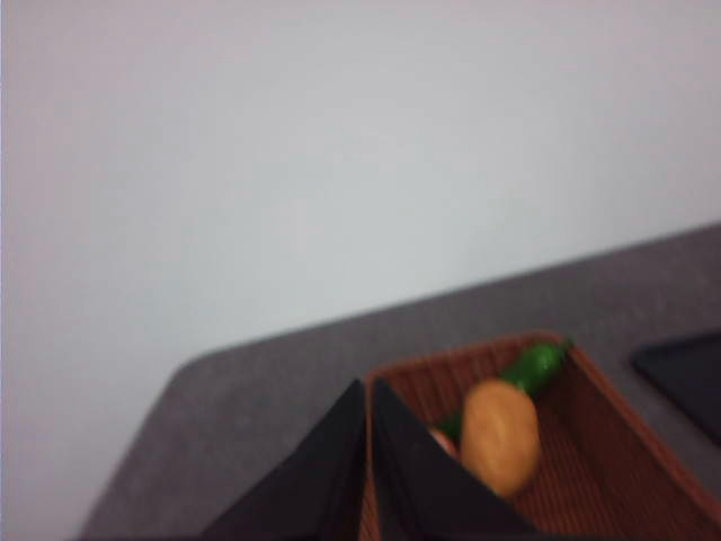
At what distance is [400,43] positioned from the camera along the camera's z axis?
653mm

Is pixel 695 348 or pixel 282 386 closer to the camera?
pixel 695 348

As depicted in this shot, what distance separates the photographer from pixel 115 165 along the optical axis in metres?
0.66

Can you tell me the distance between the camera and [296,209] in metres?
0.71

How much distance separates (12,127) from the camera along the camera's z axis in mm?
635

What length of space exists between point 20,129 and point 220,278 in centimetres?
30.4

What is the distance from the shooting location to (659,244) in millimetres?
763

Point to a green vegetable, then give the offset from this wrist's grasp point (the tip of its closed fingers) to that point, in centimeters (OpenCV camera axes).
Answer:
(534, 364), offset (14.1, 5.1, 31.7)

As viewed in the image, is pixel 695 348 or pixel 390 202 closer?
pixel 695 348

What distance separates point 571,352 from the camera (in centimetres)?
44.1

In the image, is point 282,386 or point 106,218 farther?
point 106,218

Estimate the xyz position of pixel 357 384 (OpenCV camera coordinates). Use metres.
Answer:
(-0.003, 0.026, 0.119)

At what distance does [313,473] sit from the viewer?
0.08 meters

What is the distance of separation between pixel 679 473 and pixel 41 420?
2.700ft

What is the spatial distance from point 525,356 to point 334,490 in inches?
15.60

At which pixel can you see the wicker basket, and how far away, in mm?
(596,452), 376 mm

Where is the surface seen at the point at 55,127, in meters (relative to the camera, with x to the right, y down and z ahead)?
(-0.391, -0.179, 0.642)

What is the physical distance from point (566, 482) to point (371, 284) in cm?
42.6

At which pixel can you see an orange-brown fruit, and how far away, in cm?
(501, 435), 35.5 cm

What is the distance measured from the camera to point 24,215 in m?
0.67
